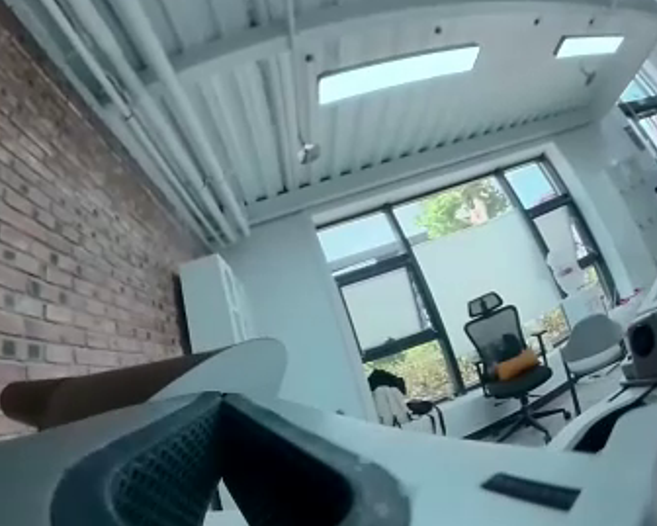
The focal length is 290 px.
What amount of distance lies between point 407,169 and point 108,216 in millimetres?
3191

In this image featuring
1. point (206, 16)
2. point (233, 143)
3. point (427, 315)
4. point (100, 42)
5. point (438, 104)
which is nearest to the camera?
point (100, 42)

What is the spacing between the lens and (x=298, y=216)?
3.31 meters

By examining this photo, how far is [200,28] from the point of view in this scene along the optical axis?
1272mm

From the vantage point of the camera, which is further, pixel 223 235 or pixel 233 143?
pixel 223 235

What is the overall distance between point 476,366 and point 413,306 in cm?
88.9

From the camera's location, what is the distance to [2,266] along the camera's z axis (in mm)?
420

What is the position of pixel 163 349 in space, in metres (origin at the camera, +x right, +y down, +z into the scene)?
(-0.770, 0.439, 1.249)

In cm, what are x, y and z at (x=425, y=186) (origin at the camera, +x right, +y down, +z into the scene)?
(120.4, -90.2, 371.2)

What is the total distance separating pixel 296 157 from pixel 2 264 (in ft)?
8.72

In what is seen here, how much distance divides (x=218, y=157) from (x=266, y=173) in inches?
25.02

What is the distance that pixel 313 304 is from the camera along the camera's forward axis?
2.97 meters

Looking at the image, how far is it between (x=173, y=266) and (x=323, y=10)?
6.074ft

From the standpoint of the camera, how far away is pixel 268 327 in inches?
111.42

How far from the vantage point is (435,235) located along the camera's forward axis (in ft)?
12.05

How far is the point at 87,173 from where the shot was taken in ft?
2.96

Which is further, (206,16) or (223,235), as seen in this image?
(223,235)

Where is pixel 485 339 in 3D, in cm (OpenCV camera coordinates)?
(149.6, 69.9, 282.7)

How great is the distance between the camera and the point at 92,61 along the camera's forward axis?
0.81 metres

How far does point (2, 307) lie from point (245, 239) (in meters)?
2.77

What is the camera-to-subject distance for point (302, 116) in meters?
2.29

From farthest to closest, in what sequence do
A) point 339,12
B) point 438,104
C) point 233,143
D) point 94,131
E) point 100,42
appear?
point 438,104
point 233,143
point 339,12
point 94,131
point 100,42

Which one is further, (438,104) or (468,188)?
(468,188)
